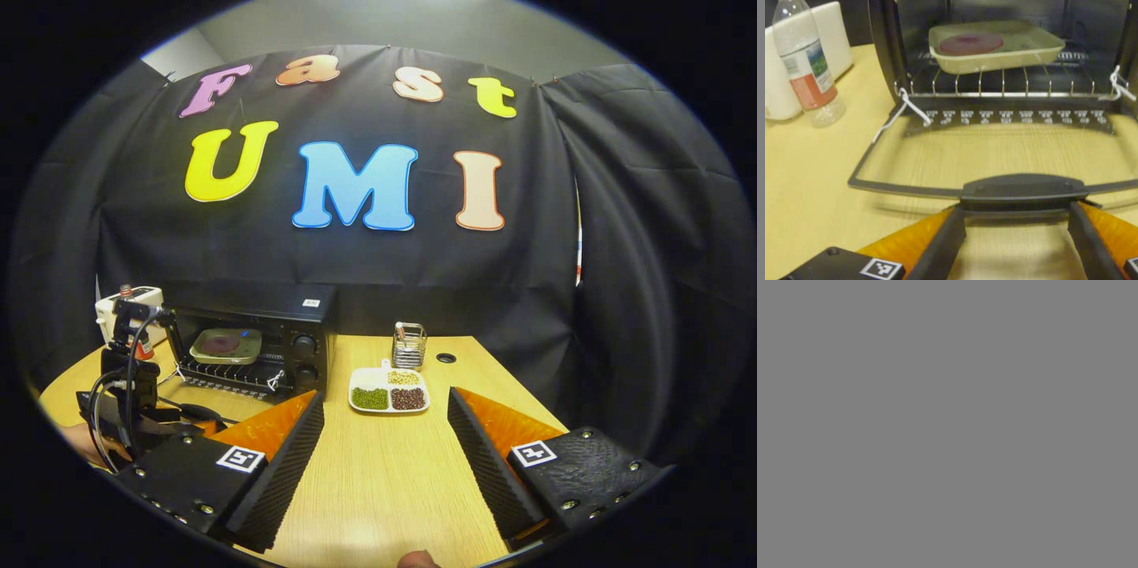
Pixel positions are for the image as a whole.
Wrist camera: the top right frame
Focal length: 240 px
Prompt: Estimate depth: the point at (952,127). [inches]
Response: It's 10.7 in away.

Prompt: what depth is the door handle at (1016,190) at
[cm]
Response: Close to 14.6 cm.

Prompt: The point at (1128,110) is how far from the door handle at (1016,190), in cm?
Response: They're about 20.3 cm apart.

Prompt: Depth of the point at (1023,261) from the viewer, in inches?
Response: Its depth is about 5.7 in.

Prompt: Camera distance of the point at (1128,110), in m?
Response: That's 0.221 m.

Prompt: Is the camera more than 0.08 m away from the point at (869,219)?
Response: Yes.

